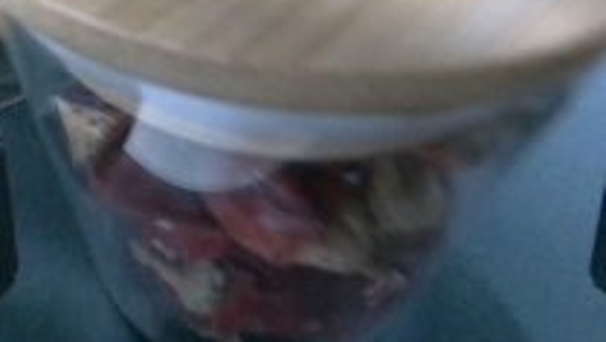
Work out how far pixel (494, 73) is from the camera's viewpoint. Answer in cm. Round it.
4 cm.
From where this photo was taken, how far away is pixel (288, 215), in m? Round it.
0.06 m.
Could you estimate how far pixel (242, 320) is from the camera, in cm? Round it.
9 cm.
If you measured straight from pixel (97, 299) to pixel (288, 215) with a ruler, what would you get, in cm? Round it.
6 cm.
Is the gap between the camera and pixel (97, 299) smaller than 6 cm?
No.
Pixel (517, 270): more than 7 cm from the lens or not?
Yes.
